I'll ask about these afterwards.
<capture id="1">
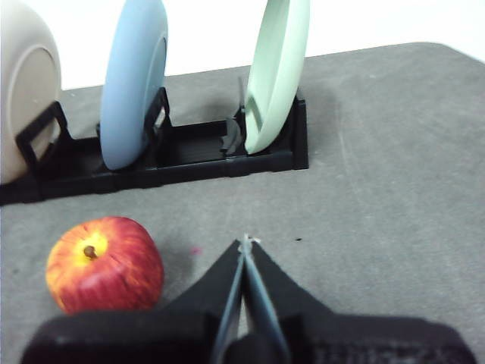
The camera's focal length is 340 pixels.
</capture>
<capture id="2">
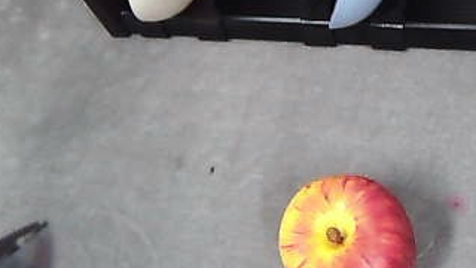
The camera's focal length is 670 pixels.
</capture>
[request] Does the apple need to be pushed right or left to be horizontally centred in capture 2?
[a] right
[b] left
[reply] b
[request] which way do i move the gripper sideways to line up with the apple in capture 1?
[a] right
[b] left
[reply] b
